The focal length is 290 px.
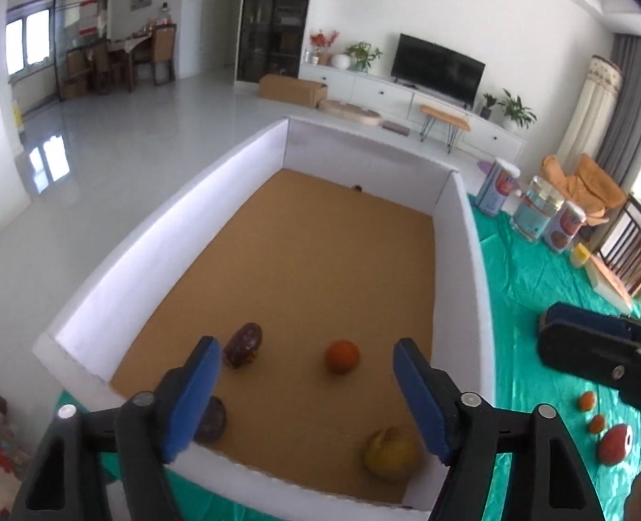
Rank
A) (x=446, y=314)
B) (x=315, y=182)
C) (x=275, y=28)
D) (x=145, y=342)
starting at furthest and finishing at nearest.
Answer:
1. (x=275, y=28)
2. (x=315, y=182)
3. (x=446, y=314)
4. (x=145, y=342)

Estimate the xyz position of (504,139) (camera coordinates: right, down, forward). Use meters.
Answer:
(1.807, -1.182, 2.209)

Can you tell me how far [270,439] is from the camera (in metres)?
0.203

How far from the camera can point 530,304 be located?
0.374 meters

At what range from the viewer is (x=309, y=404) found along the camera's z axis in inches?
9.09

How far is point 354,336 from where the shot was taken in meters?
0.290

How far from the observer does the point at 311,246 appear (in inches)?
14.64

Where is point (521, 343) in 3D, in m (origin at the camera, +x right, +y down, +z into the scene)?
(0.282, 0.114, 0.316)

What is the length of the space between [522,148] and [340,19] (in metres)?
2.214

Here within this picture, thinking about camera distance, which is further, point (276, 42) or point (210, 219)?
point (276, 42)

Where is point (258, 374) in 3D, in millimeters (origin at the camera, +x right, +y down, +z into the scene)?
(-55, 103, 243)

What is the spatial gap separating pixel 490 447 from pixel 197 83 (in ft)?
13.197

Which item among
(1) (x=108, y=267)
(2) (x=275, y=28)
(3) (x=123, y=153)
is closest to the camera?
(1) (x=108, y=267)

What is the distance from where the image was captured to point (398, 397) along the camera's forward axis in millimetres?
248

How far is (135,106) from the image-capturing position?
221.2cm

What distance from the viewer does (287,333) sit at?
0.279m

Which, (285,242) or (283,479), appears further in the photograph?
(285,242)

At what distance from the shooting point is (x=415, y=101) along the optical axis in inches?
92.46

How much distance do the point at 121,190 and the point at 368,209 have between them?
1.426 meters

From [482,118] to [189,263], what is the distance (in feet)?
9.566

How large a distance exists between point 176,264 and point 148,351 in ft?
0.324

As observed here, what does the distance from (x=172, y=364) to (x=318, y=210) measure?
0.972 feet

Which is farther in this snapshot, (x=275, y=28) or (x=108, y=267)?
(x=275, y=28)
